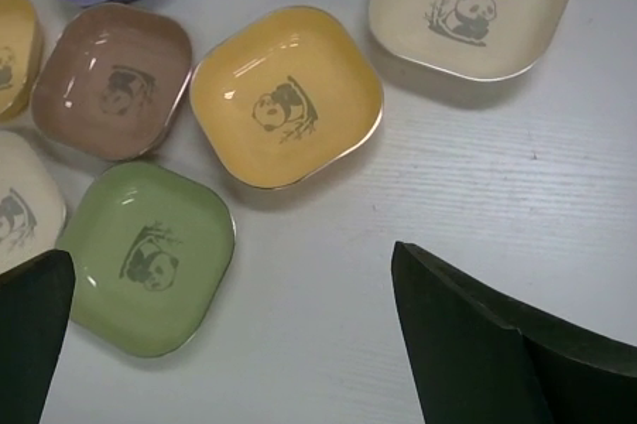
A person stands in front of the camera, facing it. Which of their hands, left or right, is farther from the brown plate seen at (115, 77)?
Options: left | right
left
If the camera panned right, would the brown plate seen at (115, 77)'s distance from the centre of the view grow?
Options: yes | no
yes
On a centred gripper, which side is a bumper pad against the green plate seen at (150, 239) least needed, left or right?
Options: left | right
right
